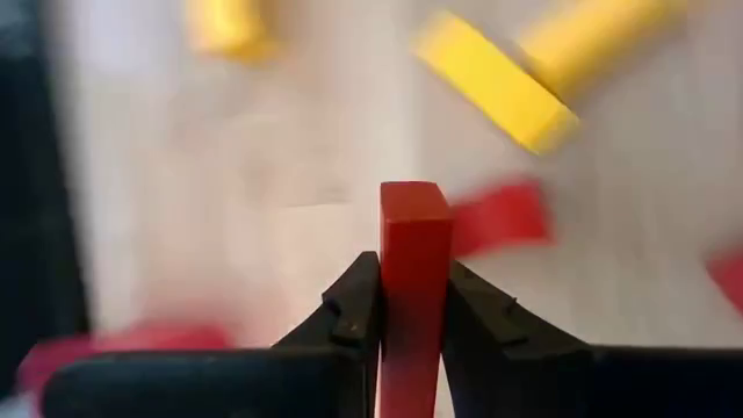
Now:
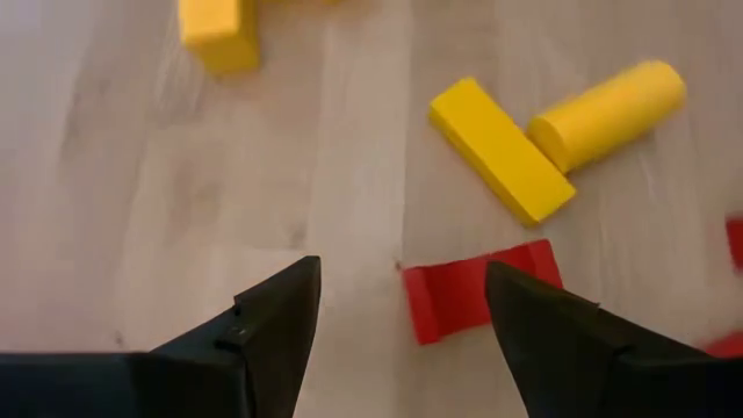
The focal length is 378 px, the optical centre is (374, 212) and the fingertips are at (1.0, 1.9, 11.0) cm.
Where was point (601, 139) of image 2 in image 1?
[590, 54]
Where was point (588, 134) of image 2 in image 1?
[572, 52]
